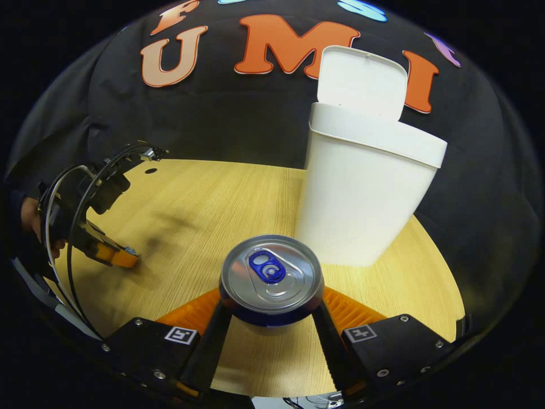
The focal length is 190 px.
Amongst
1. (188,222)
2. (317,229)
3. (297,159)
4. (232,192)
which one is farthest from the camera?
(297,159)

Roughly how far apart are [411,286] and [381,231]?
7.19 inches

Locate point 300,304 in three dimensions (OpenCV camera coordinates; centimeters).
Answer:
(1.6, 6.2, 8.5)

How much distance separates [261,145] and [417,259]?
0.58 metres

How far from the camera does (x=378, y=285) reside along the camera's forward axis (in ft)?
0.84

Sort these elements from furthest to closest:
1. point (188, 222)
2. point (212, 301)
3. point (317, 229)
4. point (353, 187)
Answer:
1. point (188, 222)
2. point (317, 229)
3. point (353, 187)
4. point (212, 301)

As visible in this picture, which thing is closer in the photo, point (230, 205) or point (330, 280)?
point (330, 280)

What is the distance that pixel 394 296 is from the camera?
230mm

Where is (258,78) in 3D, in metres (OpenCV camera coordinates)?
(-0.038, -0.410, 0.400)

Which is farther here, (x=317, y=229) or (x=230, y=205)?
(x=230, y=205)

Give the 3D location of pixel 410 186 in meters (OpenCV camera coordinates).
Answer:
(0.164, -0.026, 0.170)

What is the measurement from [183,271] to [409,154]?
363mm

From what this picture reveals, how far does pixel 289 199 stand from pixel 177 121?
472 mm

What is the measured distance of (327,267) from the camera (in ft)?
0.95

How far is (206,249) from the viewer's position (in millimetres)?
306

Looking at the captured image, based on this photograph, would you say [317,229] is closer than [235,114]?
Yes

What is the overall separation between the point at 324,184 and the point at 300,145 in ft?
1.31

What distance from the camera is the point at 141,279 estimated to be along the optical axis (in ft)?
0.73

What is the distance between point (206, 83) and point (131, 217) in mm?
476

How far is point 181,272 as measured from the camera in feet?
0.83

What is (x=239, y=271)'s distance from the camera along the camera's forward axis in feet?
0.32

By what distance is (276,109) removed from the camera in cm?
47.2

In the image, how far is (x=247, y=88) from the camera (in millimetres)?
426
